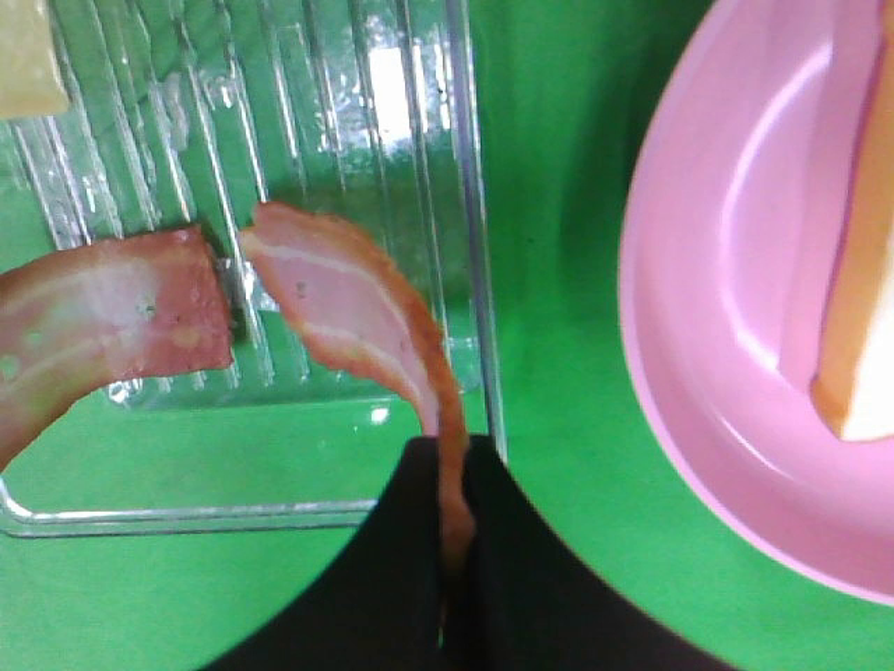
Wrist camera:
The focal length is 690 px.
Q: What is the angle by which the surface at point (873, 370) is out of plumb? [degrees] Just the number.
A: 81
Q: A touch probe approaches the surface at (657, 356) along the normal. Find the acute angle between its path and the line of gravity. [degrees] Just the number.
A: 56
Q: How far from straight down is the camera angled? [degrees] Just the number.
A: 27
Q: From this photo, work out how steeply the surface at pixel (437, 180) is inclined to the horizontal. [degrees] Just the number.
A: 0
